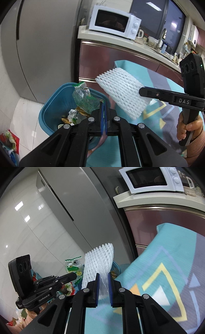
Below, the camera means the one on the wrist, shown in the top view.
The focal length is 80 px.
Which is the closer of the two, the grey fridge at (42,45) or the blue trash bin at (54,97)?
The blue trash bin

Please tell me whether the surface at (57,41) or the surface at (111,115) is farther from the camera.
The surface at (57,41)

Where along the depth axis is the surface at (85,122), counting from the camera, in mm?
75mm

